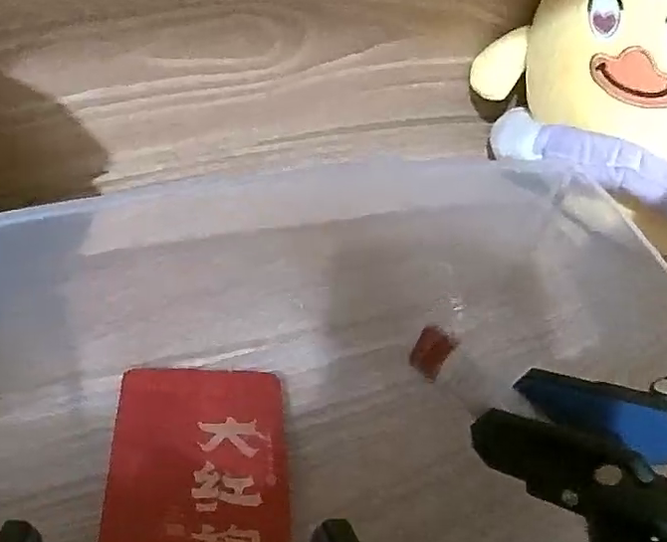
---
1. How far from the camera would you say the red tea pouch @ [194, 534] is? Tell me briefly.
The red tea pouch @ [194, 534] sits about 0.151 metres away.
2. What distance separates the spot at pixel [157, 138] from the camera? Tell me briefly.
Depth: 0.288 metres.
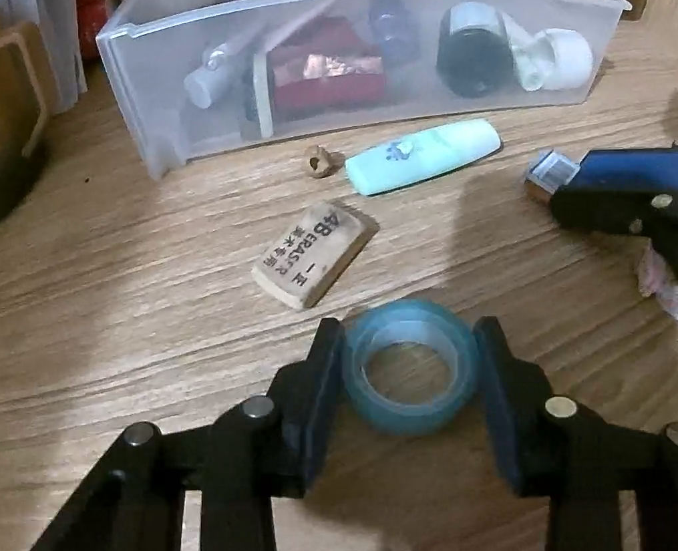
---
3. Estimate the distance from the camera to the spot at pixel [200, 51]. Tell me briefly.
The camera is 0.139 metres from the spot at pixel [200, 51].
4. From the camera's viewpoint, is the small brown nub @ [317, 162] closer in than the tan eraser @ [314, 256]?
No.
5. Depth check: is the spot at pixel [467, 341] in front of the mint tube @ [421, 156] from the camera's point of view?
Yes.
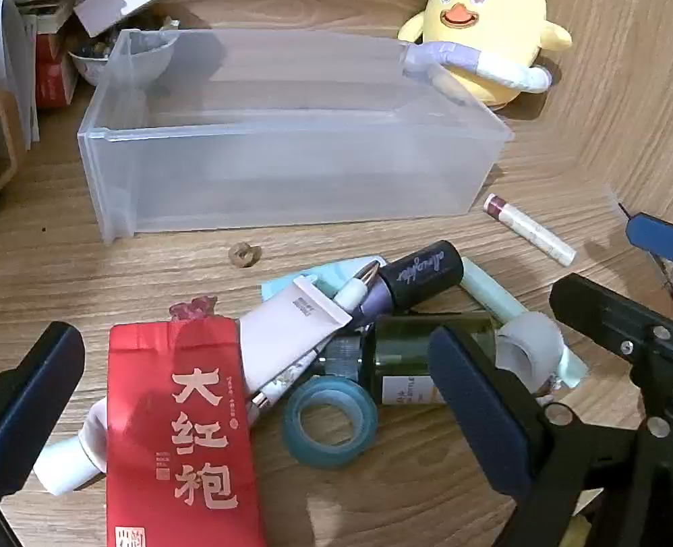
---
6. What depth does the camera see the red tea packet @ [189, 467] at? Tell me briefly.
Depth: 0.132 metres.
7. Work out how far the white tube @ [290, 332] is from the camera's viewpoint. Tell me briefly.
It's about 0.170 metres away.
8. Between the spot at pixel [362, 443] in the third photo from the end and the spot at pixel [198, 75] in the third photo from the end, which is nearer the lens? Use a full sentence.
The spot at pixel [362, 443] in the third photo from the end is the nearer one.
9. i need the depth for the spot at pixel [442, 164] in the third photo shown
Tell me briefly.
0.252 metres, roughly.
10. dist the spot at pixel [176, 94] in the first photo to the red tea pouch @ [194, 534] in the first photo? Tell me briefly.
About 0.205 metres, straight-line.
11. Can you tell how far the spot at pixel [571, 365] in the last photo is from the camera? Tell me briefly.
I'd say 0.204 metres.
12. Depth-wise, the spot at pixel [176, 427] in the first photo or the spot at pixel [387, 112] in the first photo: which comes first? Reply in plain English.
Going with the spot at pixel [176, 427] in the first photo.
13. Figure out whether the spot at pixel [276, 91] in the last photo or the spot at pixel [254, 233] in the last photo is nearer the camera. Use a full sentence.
The spot at pixel [254, 233] in the last photo is closest.
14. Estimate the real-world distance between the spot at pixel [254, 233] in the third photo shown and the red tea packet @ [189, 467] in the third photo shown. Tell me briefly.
I get 0.152 metres.
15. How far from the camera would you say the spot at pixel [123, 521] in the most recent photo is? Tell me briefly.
0.112 metres, roughly.
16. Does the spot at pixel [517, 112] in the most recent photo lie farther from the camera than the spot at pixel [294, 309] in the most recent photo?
Yes.
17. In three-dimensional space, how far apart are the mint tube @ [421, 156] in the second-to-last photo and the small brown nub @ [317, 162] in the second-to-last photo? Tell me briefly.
Around 0.046 metres.
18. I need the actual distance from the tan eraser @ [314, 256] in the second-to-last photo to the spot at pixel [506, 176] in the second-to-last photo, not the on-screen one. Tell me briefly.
Just about 0.099 metres.
